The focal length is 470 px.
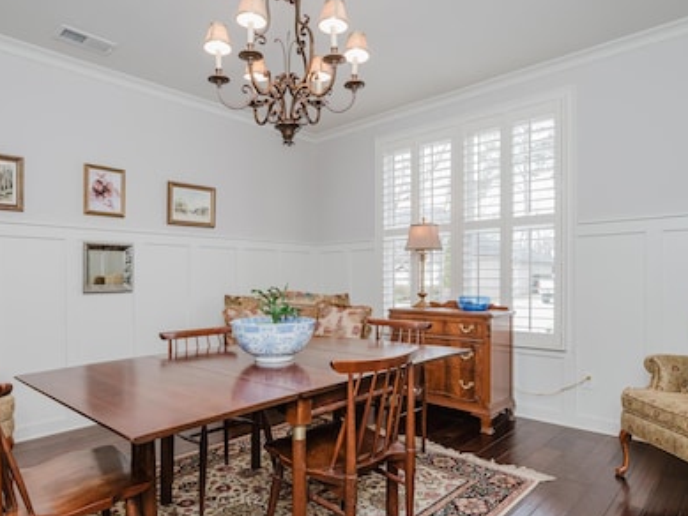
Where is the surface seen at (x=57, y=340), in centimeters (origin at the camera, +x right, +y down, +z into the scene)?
(-223, 64, 347)

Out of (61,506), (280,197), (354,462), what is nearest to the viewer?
(61,506)

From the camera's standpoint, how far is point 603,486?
2699 millimetres

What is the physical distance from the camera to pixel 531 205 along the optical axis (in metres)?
4.09

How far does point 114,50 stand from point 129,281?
5.92 ft

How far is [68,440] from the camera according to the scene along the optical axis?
3242 mm

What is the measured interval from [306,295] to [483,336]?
1859 mm

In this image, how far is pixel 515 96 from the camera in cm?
422

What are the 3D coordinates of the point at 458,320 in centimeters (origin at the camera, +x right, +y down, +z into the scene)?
(90, 52, 382)

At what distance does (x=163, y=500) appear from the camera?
7.61 feet

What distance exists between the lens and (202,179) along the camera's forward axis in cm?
454

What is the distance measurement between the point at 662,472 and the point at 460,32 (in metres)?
3.14

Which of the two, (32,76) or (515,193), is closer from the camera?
(32,76)

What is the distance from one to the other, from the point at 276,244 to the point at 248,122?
51.5 inches

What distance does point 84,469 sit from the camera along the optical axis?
5.46 ft

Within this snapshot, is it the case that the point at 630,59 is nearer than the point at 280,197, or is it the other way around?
the point at 630,59

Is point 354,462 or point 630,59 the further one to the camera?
point 630,59

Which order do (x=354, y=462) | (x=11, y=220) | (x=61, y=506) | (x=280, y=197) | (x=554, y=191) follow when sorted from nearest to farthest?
(x=61, y=506) < (x=354, y=462) < (x=11, y=220) < (x=554, y=191) < (x=280, y=197)

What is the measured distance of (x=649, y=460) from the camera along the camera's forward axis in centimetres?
311

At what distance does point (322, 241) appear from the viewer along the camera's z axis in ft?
18.5

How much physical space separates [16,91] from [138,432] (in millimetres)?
3307

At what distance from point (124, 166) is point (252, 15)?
2.37 m

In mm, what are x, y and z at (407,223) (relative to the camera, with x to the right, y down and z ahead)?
(621, -329, 4877)
